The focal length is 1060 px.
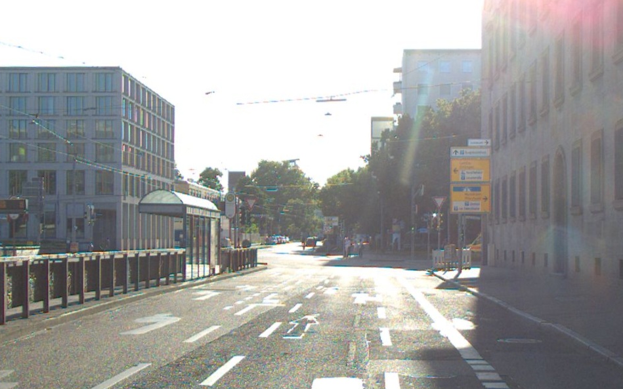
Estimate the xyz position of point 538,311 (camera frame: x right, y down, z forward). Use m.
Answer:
(5.09, 2.50, 23.62)

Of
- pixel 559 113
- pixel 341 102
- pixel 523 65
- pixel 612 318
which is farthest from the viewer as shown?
pixel 341 102

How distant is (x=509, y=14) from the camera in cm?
5594

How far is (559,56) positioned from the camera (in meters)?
41.2

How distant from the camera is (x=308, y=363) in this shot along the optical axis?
1347cm

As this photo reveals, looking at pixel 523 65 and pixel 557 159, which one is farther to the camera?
pixel 523 65

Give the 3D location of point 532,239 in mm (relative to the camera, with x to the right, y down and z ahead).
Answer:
(9934, 1922, 47473)

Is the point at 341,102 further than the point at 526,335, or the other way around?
the point at 341,102

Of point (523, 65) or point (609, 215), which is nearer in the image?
point (609, 215)

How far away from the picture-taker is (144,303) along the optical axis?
26.2 meters

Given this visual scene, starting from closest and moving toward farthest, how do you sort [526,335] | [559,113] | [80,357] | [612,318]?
1. [80,357]
2. [526,335]
3. [612,318]
4. [559,113]

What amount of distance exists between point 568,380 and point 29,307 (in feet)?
34.5

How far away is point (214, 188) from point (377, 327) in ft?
88.0

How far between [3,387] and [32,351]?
380cm

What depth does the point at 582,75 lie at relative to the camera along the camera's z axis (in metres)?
36.4

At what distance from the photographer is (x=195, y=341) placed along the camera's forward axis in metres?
16.8

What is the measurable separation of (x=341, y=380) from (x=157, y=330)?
278 inches

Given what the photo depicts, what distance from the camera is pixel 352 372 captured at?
12583 mm

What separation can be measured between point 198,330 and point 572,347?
644cm

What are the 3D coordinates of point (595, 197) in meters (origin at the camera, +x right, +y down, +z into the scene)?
(9.08, 0.10, 33.72)

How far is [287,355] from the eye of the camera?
47.8 ft

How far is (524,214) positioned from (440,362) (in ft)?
121

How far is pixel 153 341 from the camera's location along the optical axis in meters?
16.3
